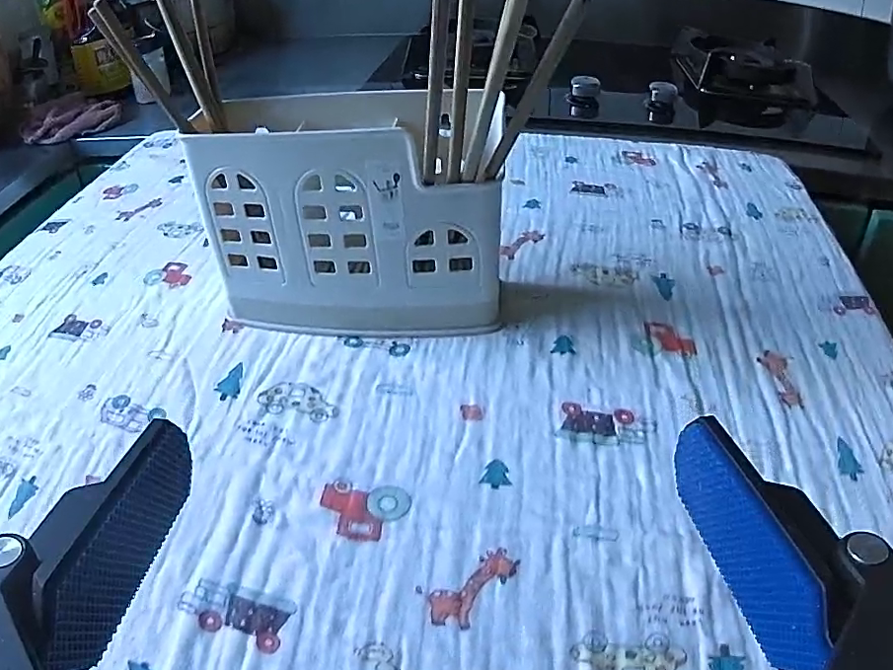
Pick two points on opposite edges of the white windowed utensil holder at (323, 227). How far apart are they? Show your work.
Real span ≈ 15.6 cm
Opposite edges: (340, 94), (345, 333)
Span in pixels = √((345 - 340)² + (333 - 94)²) = 239 px
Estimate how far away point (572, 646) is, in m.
0.217
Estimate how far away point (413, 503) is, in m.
0.287
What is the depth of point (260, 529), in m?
0.275
